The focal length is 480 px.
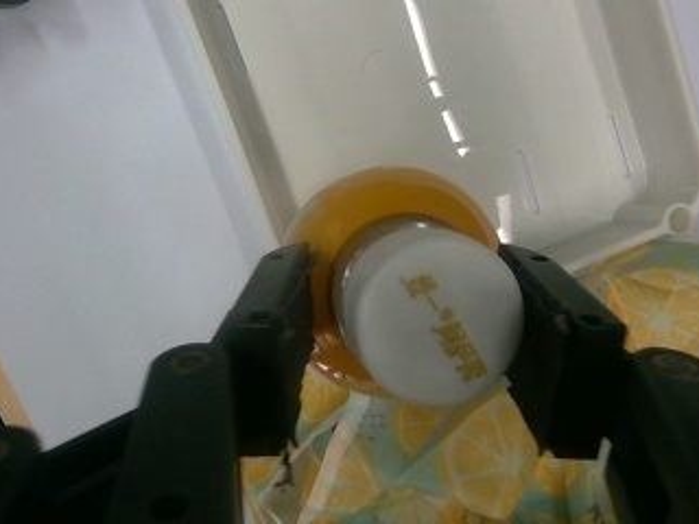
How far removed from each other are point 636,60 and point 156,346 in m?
0.280

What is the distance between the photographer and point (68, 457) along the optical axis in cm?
6.1

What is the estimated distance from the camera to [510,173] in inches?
9.69

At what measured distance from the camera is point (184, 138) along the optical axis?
232mm

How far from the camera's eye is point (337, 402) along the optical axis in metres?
0.217

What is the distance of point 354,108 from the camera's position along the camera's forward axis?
23.6 centimetres

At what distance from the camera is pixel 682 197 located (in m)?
0.227

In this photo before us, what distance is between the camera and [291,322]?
0.266ft

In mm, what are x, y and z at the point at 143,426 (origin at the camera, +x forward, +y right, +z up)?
(57, -25, -20)

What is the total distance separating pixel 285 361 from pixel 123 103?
0.203m

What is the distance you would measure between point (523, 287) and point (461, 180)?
167mm

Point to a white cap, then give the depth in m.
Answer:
[433, 322], 0.079 m

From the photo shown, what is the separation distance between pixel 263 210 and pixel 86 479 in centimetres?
15.5

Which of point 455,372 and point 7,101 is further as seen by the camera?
point 7,101

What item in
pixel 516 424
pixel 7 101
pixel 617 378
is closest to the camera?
pixel 617 378

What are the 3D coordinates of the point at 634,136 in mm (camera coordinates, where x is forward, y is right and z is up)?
(248, 151, 67)

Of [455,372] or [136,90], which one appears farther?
[136,90]

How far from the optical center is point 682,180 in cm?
23.1
